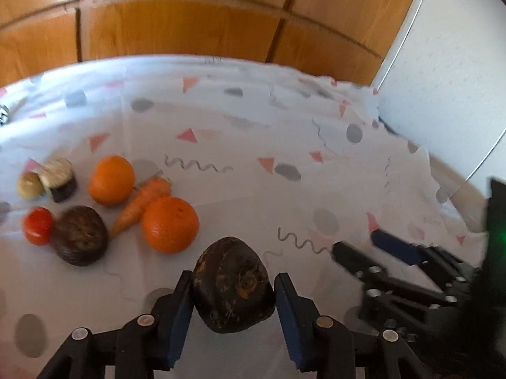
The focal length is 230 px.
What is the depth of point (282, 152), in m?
0.26
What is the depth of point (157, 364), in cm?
6.0
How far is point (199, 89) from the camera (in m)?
0.28
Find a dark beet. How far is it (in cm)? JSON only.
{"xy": [232, 287], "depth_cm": 10.1}
